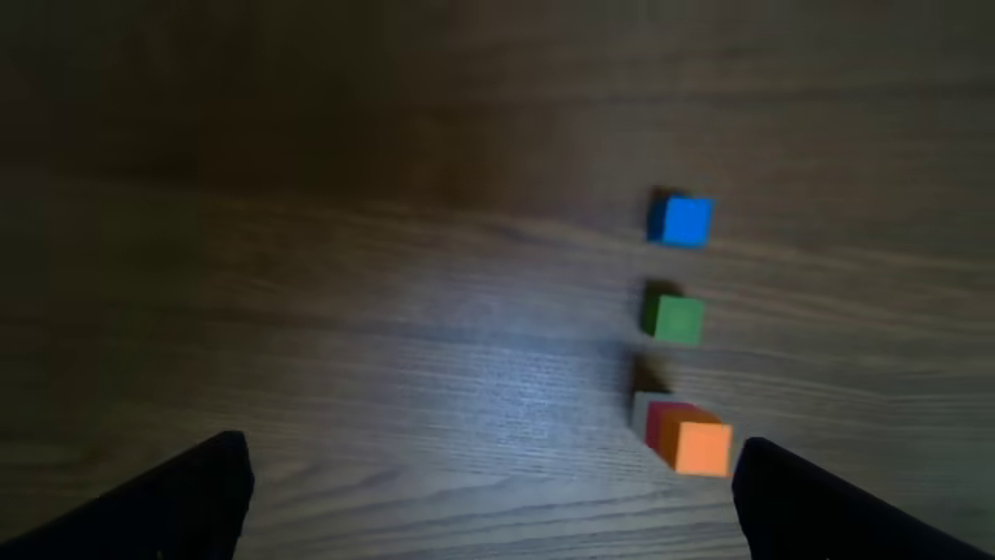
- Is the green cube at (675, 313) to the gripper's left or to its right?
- Right.
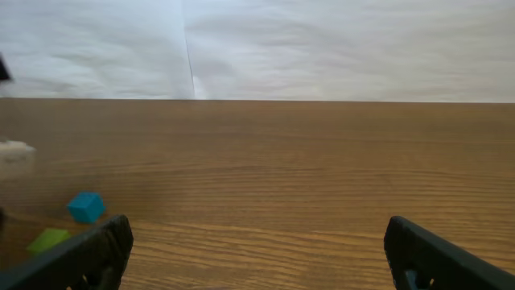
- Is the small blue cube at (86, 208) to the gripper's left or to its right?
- Left.
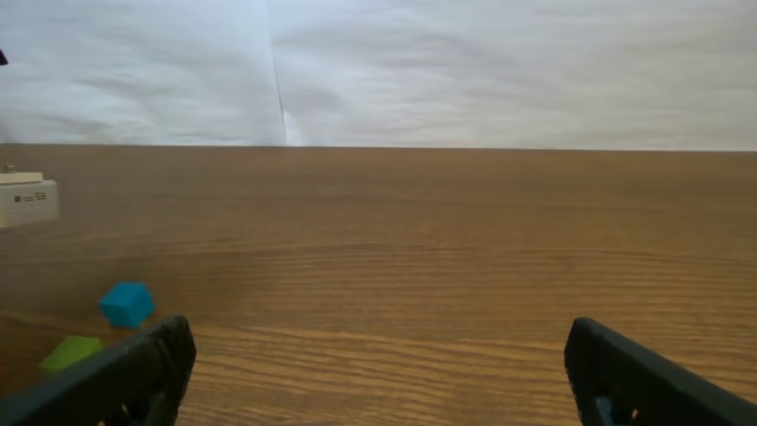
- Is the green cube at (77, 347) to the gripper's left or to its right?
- Left.
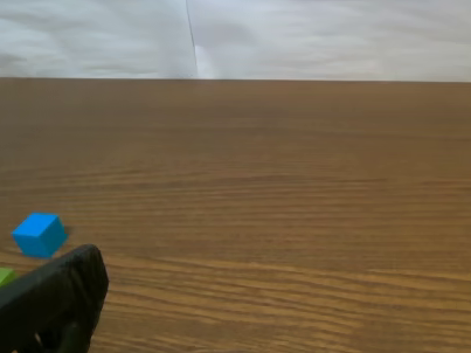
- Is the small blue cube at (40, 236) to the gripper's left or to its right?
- Left.
